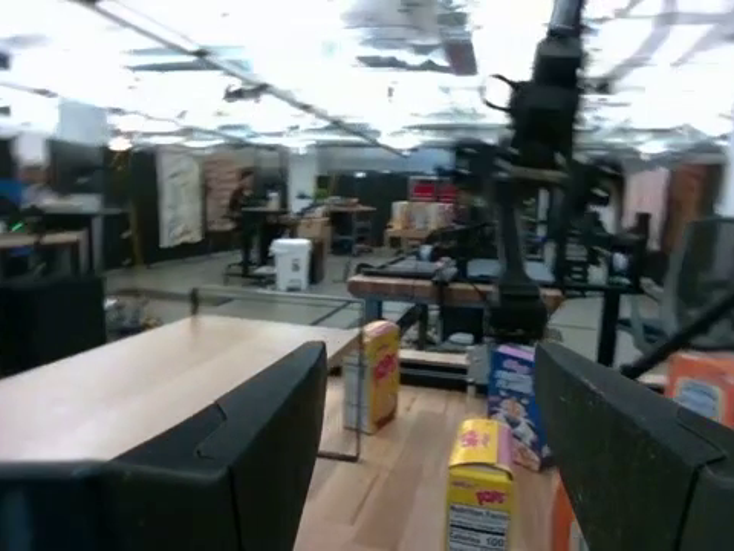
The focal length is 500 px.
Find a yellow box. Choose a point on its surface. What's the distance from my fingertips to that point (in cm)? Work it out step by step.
Where the fingertips would meet: at (437, 366), depth ≈ 11.0 cm
Yellow box: at (482, 475), depth ≈ 29.8 cm
Forward = object depth − fingertip depth = 29.8 − 11.0 = 18.8 cm
Right of the fingertips ≈ 4.4 cm
Down from the fingertips ≈ 9.9 cm
Total distance = √(forward² + right² + down²) = √(18.8² + 4.4² + 9.9²) = 21.7 cm
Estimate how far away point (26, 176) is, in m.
3.660
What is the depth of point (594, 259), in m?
1.982
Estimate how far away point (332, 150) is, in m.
4.967
